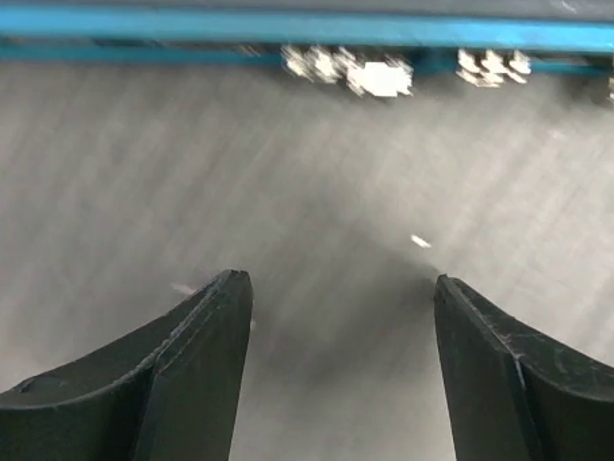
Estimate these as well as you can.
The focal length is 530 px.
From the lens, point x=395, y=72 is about 12.6 cm away.
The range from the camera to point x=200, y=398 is 10.3 cm.
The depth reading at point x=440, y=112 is 14.8 cm.
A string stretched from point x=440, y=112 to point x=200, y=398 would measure 9.8 cm.
